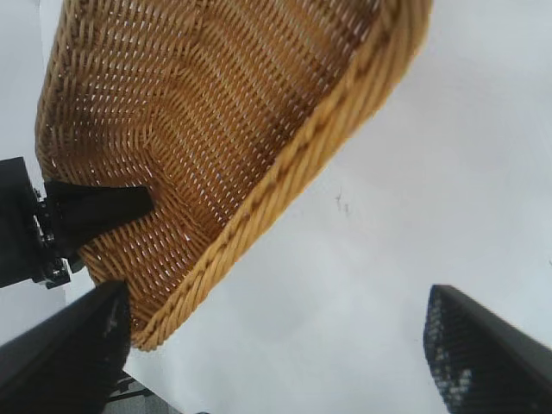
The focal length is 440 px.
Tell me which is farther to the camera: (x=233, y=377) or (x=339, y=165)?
(x=233, y=377)

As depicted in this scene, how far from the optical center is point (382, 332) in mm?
289

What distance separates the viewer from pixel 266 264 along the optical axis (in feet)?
1.177

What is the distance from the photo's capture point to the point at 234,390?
412 millimetres

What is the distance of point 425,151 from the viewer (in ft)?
0.843

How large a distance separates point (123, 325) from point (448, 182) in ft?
0.641

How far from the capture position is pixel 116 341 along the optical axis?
11.0 centimetres

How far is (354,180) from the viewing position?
294mm

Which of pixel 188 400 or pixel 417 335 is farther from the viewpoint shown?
pixel 188 400

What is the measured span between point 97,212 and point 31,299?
0.522 m

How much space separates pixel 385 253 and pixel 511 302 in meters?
0.075

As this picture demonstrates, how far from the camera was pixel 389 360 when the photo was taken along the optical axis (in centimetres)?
28.8

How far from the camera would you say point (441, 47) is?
250 millimetres

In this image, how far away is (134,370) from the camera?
55.0 cm

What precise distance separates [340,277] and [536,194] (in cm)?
13.4

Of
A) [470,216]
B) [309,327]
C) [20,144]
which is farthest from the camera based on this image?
[20,144]

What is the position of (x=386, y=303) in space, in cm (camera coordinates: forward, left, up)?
(28.4, -6.9, -6.8)

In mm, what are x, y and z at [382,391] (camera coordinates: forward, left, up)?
(294, -68, -128)

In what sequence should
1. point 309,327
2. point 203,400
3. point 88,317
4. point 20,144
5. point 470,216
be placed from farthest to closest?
1. point 20,144
2. point 203,400
3. point 309,327
4. point 470,216
5. point 88,317

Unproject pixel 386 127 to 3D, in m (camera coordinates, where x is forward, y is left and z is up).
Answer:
(0.275, -0.067, 0.043)

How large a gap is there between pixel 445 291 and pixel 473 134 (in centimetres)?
15.4

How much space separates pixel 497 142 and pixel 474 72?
39mm

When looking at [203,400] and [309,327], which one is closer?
[309,327]
